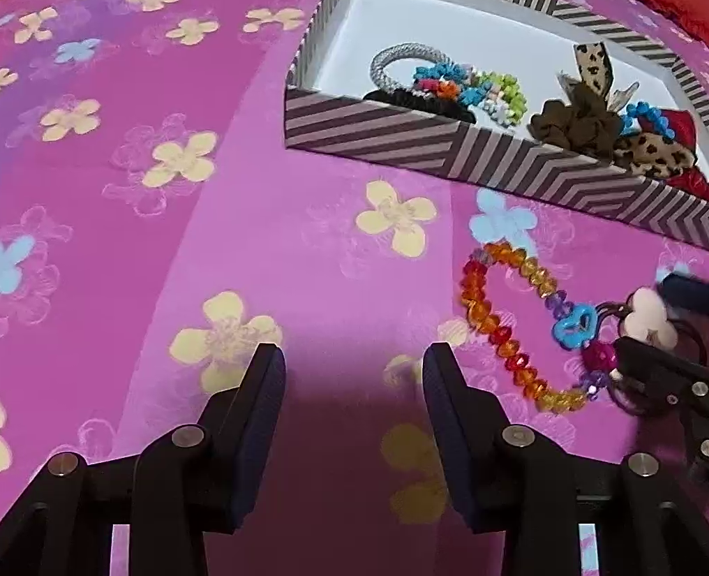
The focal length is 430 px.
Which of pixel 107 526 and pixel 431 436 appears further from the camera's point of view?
pixel 431 436

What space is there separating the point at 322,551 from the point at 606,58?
31.5 cm

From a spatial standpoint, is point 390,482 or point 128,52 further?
point 128,52

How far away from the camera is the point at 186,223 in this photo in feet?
0.571

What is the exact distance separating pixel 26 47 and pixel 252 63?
8.22 inches

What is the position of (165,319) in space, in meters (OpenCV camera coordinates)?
(-0.072, 0.013, 0.153)

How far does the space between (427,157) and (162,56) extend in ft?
0.616

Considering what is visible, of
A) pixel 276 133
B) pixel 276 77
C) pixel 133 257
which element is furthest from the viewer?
pixel 276 77

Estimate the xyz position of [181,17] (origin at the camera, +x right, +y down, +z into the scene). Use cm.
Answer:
(-13.1, -19.8, 25.5)

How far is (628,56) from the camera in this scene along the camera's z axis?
0.991 ft

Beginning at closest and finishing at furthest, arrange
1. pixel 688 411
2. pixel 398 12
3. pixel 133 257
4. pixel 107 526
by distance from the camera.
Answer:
pixel 107 526
pixel 688 411
pixel 133 257
pixel 398 12

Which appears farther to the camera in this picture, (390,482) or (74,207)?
(74,207)

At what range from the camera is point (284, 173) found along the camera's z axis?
0.632ft

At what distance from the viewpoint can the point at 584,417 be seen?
0.153 metres

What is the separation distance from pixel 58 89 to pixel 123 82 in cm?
5.1

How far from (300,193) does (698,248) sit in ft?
0.808

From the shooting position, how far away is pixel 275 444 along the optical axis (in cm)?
13.8

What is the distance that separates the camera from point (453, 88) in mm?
216

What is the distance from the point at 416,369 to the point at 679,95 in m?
0.374

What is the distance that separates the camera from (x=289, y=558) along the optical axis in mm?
120

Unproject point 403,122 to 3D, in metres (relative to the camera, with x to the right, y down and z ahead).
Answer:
(0.021, -0.070, 0.173)

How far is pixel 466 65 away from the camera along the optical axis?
226 millimetres

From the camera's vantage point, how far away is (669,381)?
0.134 m
